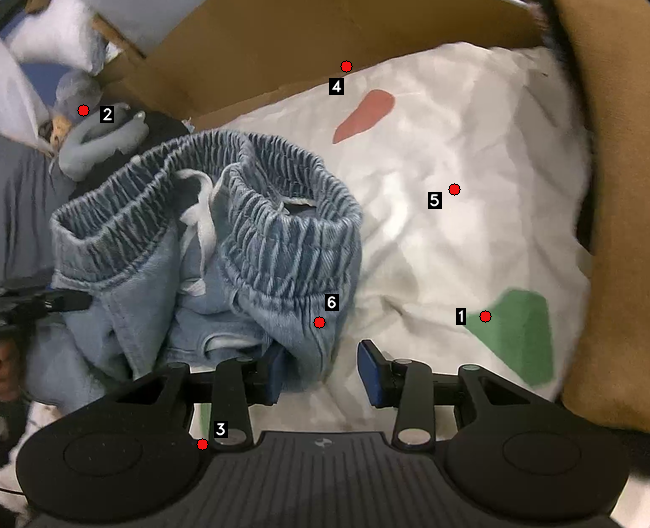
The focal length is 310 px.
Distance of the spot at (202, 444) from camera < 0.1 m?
yes

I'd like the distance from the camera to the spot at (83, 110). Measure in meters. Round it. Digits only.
0.63

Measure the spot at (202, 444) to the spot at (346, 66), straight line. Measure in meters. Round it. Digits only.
0.47

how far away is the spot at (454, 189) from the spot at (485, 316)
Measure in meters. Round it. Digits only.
0.09

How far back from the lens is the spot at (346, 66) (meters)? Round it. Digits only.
0.39

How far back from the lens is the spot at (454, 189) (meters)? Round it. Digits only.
0.19

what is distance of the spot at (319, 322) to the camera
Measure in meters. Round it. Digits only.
0.13

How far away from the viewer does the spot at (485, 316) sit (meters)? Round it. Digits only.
0.14

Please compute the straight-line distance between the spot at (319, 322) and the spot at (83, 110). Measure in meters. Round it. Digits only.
0.98

